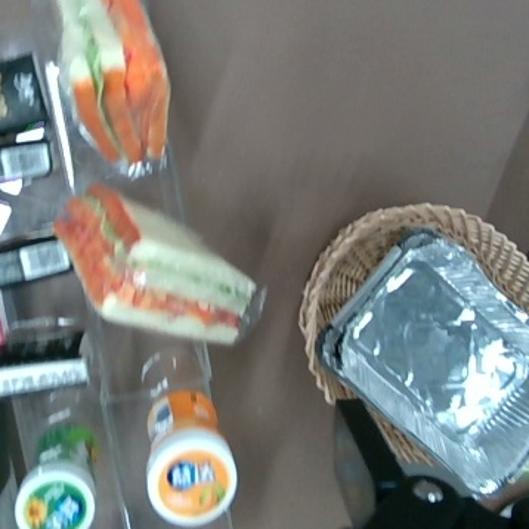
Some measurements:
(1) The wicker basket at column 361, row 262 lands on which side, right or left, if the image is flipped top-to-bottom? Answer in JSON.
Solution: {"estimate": "right"}
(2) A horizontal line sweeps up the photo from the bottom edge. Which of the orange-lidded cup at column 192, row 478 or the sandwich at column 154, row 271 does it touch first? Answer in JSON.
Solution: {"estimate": "the orange-lidded cup"}
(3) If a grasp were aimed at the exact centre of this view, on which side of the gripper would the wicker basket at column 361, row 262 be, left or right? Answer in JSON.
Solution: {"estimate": "right"}
